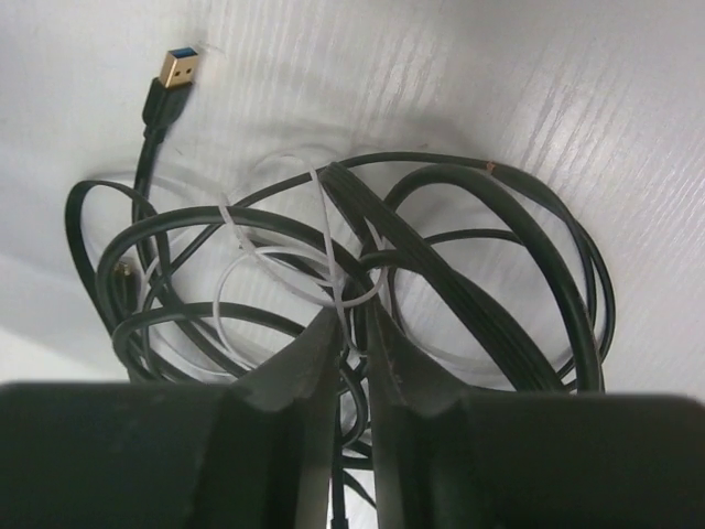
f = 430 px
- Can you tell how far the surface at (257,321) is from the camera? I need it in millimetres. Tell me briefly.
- Around 176 millimeters.
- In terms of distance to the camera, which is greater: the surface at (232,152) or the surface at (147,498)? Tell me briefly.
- The surface at (232,152) is the more distant one.
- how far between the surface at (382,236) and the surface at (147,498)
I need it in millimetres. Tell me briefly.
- Around 115 millimeters, point to point.
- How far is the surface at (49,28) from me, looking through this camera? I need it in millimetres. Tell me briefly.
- Its depth is about 171 millimeters.
